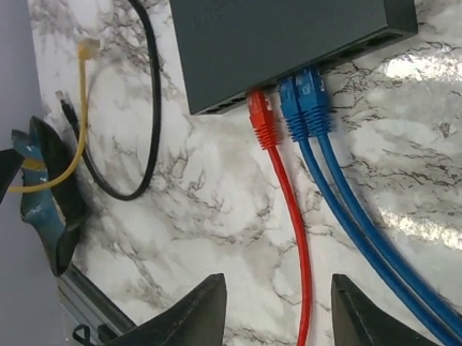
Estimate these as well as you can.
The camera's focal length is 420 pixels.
(1) What's the depth to the red plug at column 262, row 114 (centimeters)? Round it.
Solution: 25
(2) gripper axis vs the red plug at column 262, row 114: inside 3.5 cm? Yes or no?
Solution: Yes
